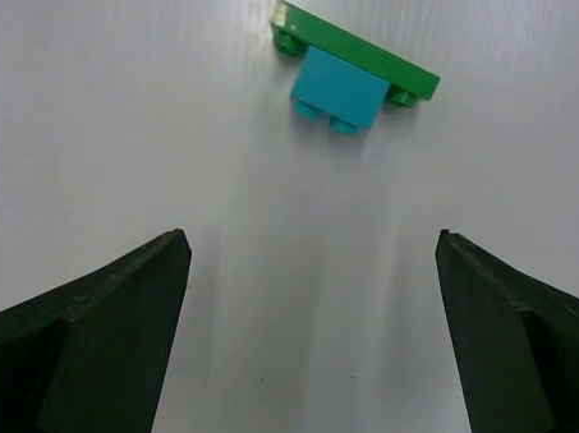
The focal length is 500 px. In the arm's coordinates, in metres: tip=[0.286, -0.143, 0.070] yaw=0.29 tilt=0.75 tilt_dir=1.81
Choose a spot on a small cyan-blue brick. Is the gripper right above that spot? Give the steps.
Small cyan-blue brick: at (331, 84)
Where the gripper would land: (311, 208)
Offset right in the image ≈ 0.009 m
Offset up in the image ≈ 0.051 m
Image right, in the arm's axes = (cos(yaw), sin(yaw)) = (cos(0.29), sin(0.29)) = (0.958, 0.286)
Image up, in the arm's axes = (-sin(yaw), cos(yaw)) = (-0.286, 0.958)
Move = offset right × image right + offset up × image up = 0.009 × (0.958, 0.286) + 0.051 × (-0.286, 0.958) = (-0.006, 0.051) m
New position = tip + move = (0.286, -0.143) + (-0.006, 0.051) = (0.280, -0.092) m
Length of the move = √((-0.006)² + 0.051²) = 0.051 m
Lined up (within 0.02 m)? 0.051 ≥ 0.02, so no
